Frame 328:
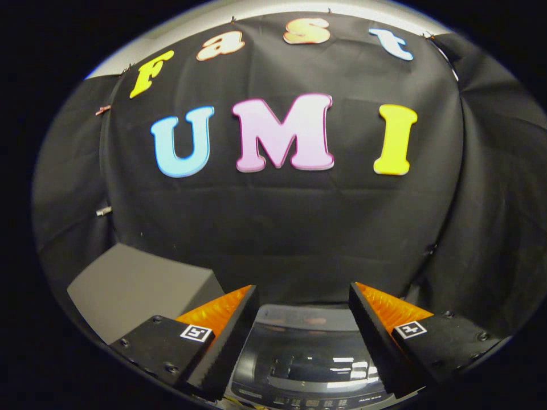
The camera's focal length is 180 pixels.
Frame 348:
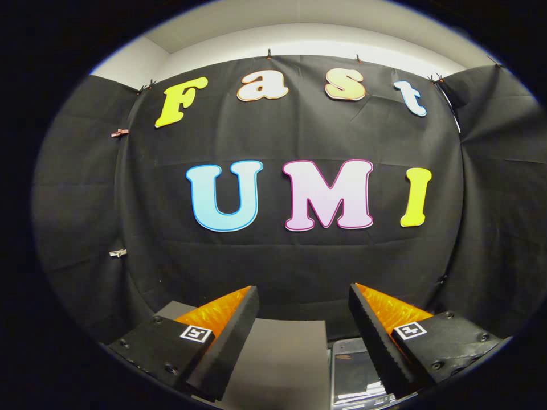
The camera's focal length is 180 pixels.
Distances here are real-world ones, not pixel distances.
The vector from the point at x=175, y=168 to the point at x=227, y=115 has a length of 14 inches.
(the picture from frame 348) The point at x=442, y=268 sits 26 inches from the camera.
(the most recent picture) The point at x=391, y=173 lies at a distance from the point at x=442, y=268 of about 30 inches.
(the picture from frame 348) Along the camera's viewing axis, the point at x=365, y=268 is 28 inches out.
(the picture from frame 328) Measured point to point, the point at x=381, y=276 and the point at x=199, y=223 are 38 inches apart.
